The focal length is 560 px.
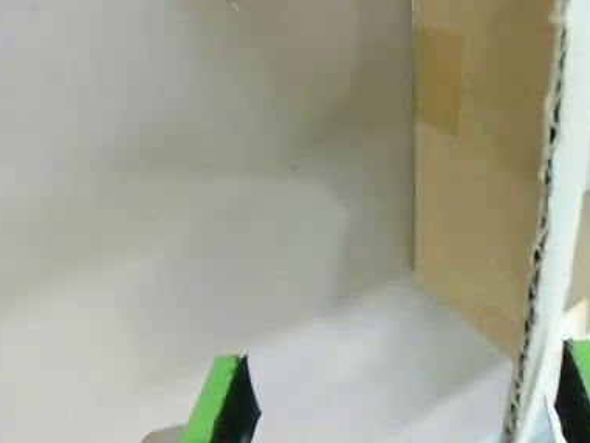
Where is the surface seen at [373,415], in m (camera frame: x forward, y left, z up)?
(0.357, -0.050, -0.130)

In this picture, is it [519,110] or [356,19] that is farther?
[356,19]

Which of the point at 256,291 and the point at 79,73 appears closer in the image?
the point at 79,73

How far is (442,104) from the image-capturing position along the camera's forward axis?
0.792 feet

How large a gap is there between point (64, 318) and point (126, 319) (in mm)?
28

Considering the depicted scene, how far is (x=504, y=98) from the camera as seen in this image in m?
0.197

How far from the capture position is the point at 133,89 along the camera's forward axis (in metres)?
0.203

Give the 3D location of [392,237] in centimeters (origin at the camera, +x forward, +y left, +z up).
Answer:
(29.7, -5.2, -0.9)

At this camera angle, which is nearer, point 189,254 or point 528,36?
point 528,36

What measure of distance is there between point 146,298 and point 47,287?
0.045m

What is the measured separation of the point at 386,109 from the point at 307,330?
122 mm

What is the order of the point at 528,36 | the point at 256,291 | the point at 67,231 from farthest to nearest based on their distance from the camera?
the point at 256,291 > the point at 67,231 > the point at 528,36

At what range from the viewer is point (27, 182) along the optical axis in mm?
198

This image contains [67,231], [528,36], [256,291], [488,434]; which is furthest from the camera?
[488,434]

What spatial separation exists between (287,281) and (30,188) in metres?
0.130

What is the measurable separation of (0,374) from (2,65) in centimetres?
13.2

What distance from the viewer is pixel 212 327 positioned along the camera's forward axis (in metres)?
0.265

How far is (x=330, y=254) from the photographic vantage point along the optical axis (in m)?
0.282

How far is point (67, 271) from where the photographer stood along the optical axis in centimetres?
22.0

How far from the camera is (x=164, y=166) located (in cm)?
22.2

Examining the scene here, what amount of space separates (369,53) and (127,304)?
0.508ft

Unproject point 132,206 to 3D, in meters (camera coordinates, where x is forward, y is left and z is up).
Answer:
(0.223, 0.066, 0.005)

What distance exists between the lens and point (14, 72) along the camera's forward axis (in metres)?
0.180
